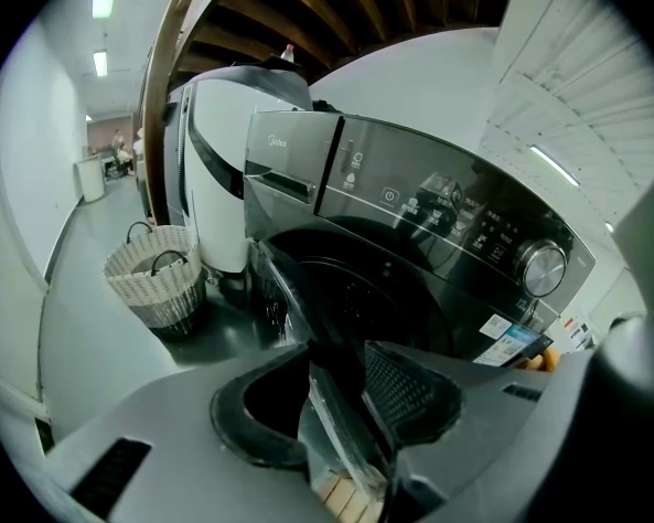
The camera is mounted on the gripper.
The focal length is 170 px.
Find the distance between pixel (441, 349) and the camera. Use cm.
21.4 cm.
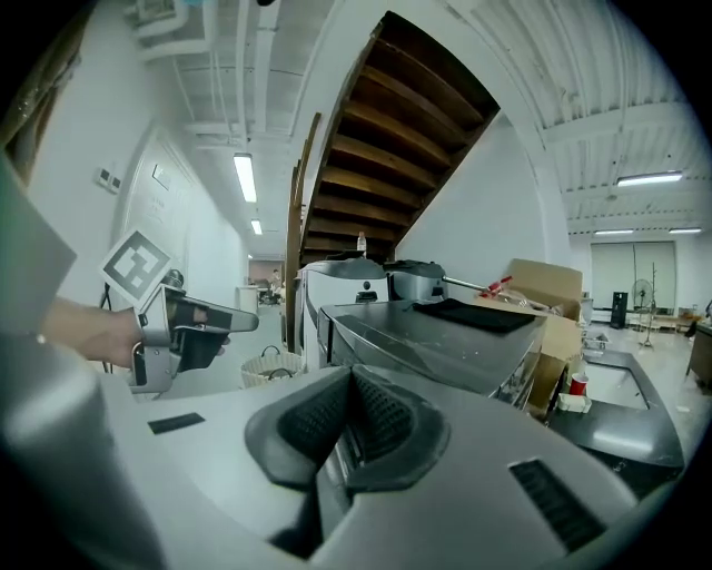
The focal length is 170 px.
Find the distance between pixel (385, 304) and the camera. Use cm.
72.6 cm.
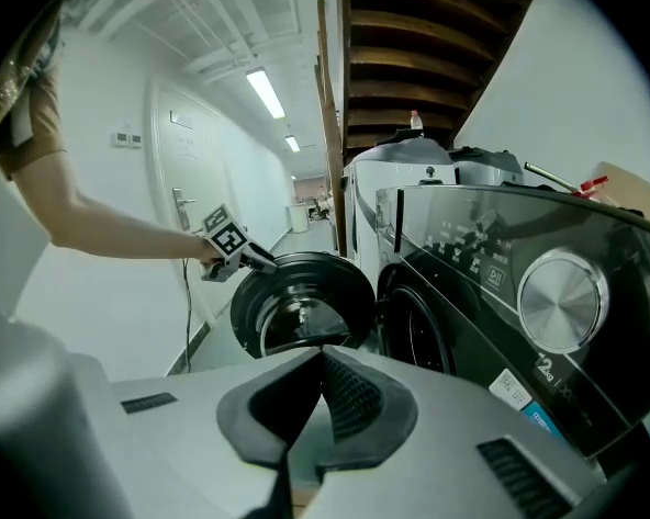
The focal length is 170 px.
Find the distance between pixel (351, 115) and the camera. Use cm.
118.9 cm.
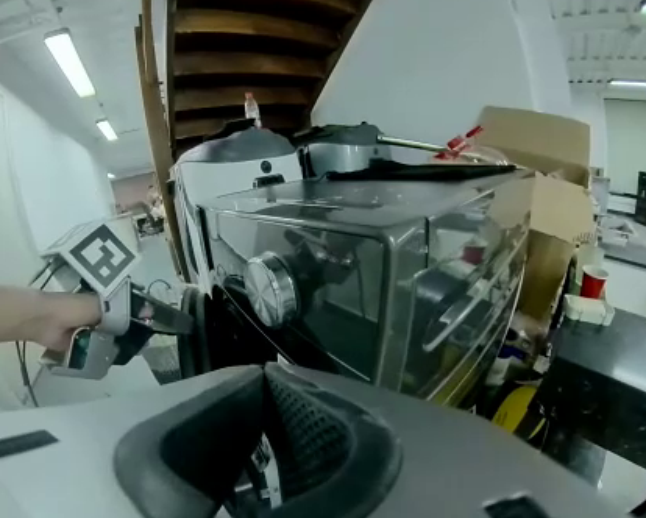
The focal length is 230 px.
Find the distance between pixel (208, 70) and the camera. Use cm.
108.9 cm.
